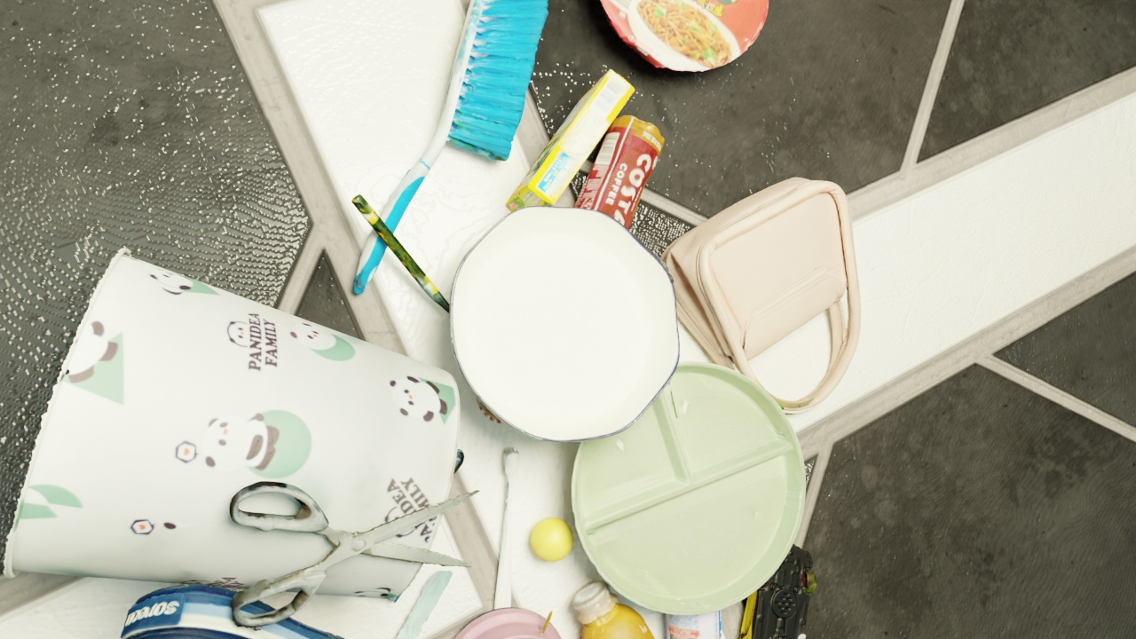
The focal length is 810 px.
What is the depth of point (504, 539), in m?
0.747
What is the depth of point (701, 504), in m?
0.738
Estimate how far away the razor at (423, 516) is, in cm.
72.7
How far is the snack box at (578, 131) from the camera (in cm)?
76.1
